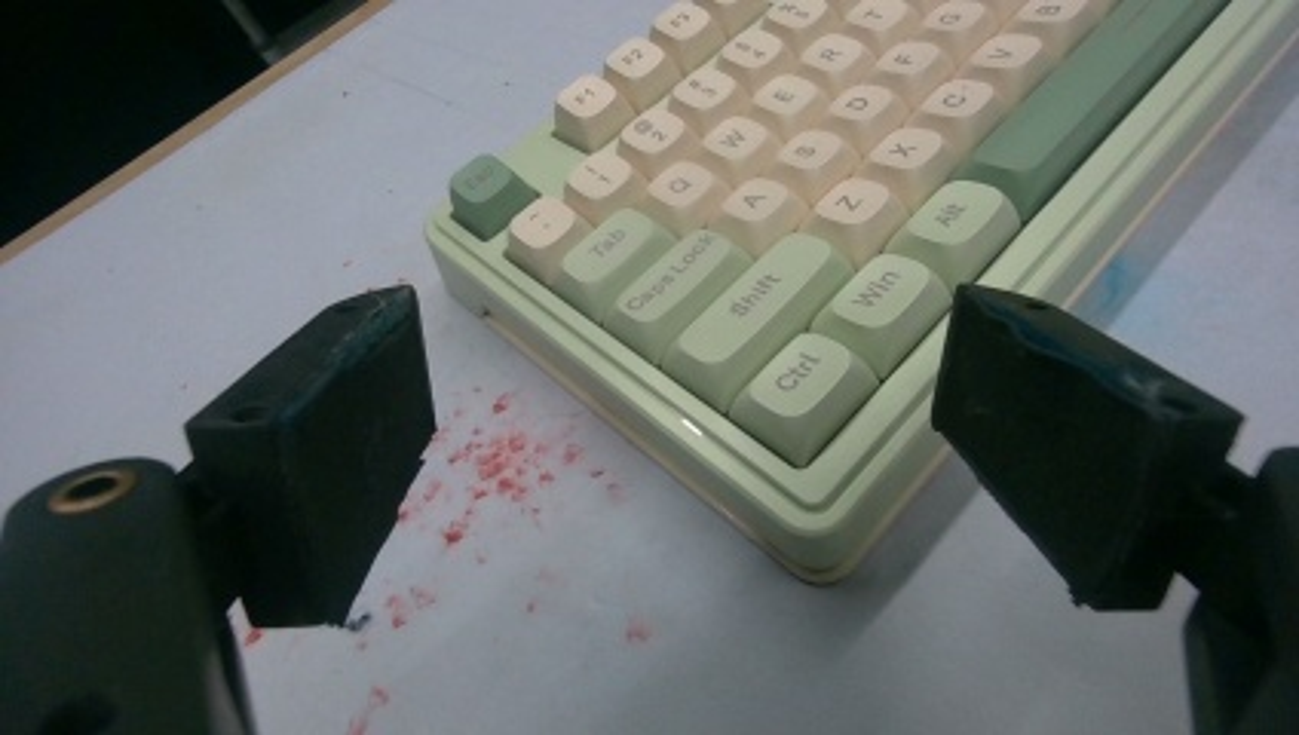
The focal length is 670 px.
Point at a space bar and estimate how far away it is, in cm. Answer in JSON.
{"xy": [1033, 148], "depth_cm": 13.5}
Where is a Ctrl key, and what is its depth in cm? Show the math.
Location: (813, 384)
Endpoints: (764, 440), (846, 349)
Size in the image = sqrt((846 - 764)^2 + (440 - 349)^2) = 122 px
Real size ≈ 2.2 cm
Depth = focal length * real size / size in the image = 670 * 2.2 / 122 = 12.1 cm
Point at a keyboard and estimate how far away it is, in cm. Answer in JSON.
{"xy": [810, 160], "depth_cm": 15.0}
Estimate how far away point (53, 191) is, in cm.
143.7
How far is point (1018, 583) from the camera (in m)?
0.115
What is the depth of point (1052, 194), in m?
0.135
